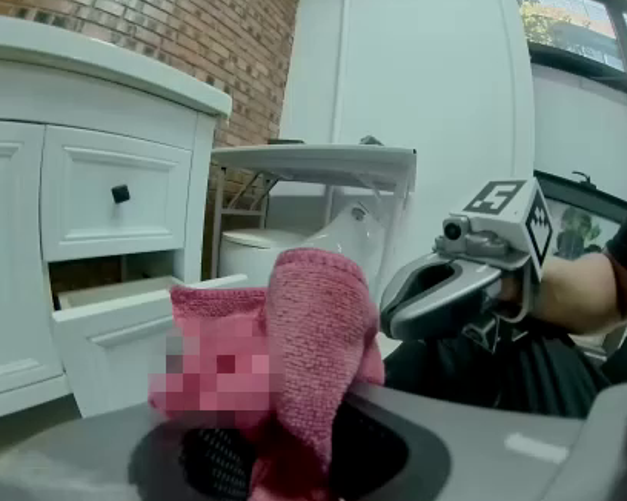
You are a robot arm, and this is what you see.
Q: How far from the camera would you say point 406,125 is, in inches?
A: 44.1 inches.
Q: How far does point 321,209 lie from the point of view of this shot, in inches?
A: 51.6 inches.
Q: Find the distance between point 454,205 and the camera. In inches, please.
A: 41.2 inches.
